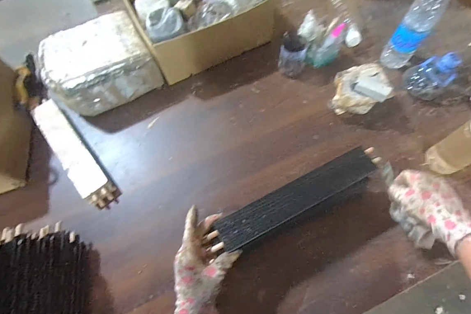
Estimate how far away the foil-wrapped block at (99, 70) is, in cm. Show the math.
Opposite edges: (45, 85), (145, 44)
Actual size ≈ 26.6 cm
Size in pixels = √((145 − 45)² + (85 − 44)²) = 108 px
Focal length ≈ 250 px
Depth = focal length × actual size ÷ size in pixels = 250 × 26.6 ÷ 108 = 61.6 cm
